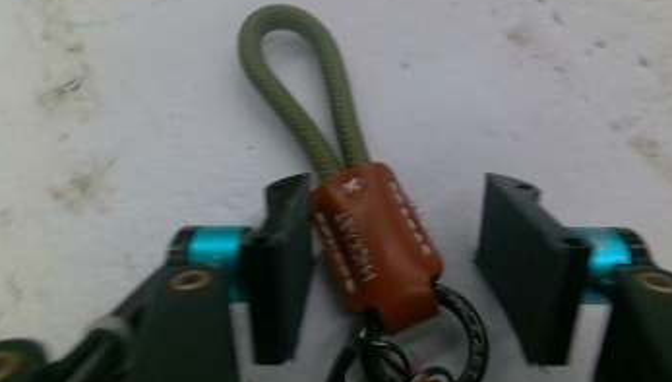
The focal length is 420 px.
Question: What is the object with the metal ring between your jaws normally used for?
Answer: It is normally used for holding keys together and making them easy to carry.

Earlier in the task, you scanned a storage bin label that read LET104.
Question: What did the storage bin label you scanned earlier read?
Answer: LET104

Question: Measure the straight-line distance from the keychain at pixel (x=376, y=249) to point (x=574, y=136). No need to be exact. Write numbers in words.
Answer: three inches

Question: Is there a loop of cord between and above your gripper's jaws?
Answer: Yes, a loop of cord is there.

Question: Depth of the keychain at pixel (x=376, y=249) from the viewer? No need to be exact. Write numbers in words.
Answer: four inches

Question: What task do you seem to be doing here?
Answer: Picking up a keychain

